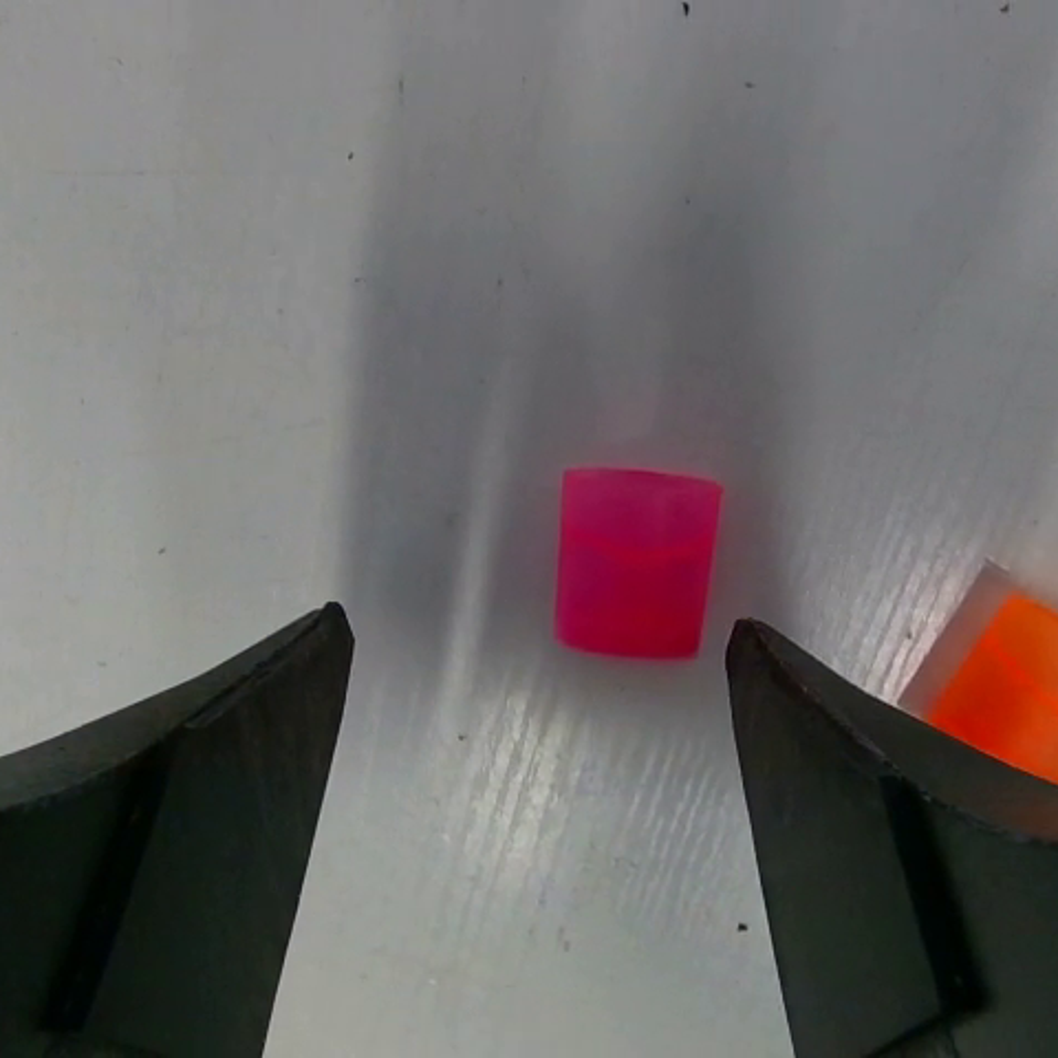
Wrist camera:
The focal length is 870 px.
Taking the orange cap at (x=1043, y=693) as reference, the pink pen cap at (x=635, y=527) appears on the left side in the photo.
Considering only the image's vertical axis, the way the orange cap at (x=1043, y=693) lies from the pink pen cap at (x=635, y=527) is down.
